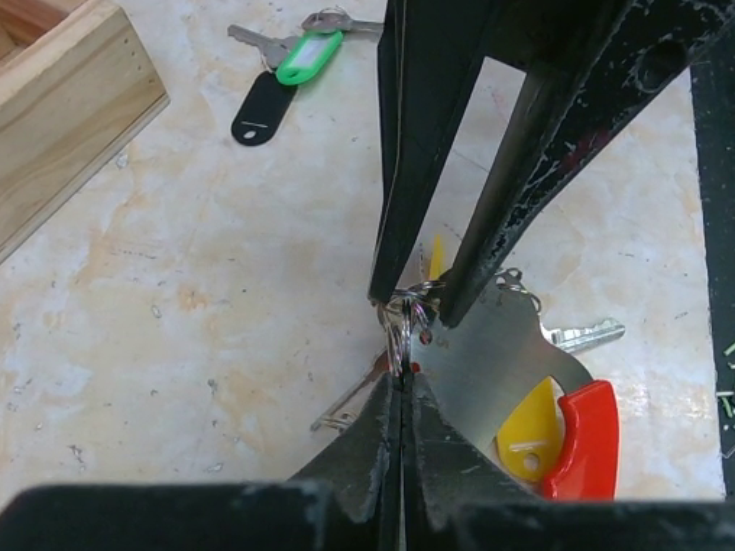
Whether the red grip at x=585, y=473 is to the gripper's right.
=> yes
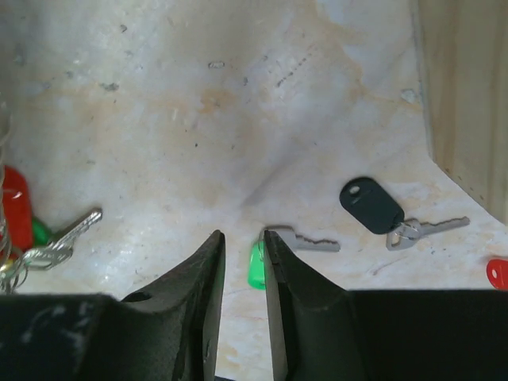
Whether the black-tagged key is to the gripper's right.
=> yes
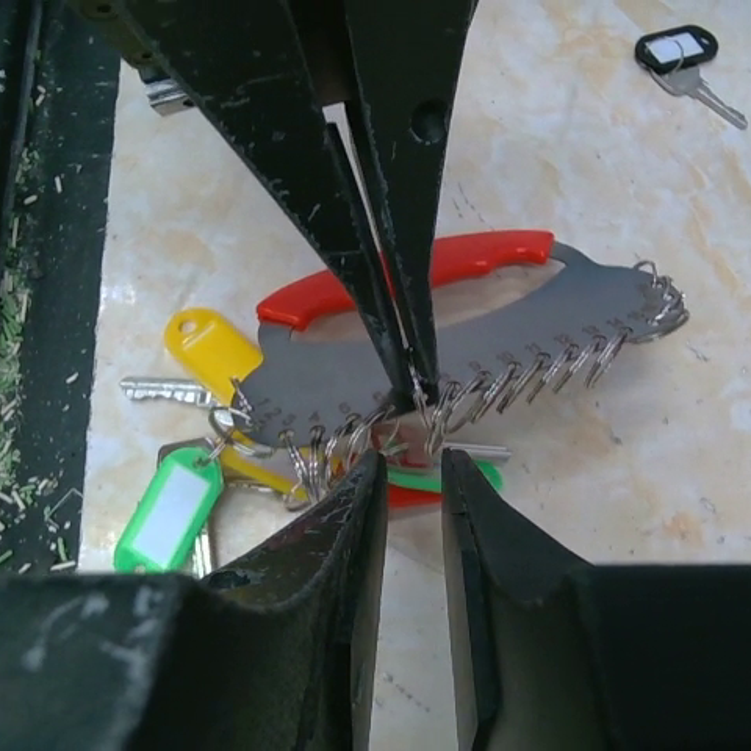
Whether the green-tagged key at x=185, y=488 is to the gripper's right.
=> no
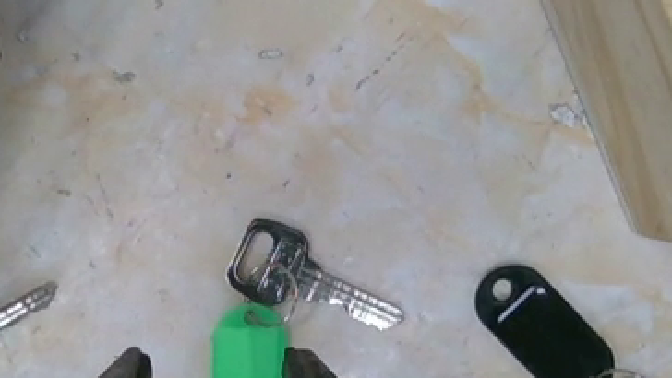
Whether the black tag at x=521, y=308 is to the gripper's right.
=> yes
